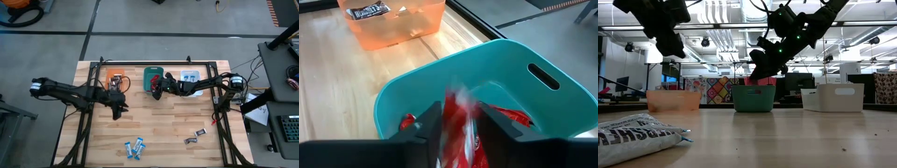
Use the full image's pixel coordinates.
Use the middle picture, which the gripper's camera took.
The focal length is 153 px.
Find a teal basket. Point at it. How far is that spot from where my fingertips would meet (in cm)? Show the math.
Where the fingertips would meet: pixel (462, 108), depth ≈ 10.9 cm
Teal basket: pixel (518, 100), depth ≈ 23.7 cm
Forward = object depth - fingertip depth = 23.7 - 10.9 = 12.8 cm
Right of the fingertips ≈ 10.1 cm
Down from the fingertips ≈ 0.9 cm
Total distance = sqrt(forward^2 + right^2 + down^2) = sqrt(12.8^2 + 10.1^2 + 0.9^2) = 16.3 cm
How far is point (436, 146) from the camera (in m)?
0.076
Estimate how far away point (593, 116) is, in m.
0.151
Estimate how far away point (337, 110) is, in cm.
21.1
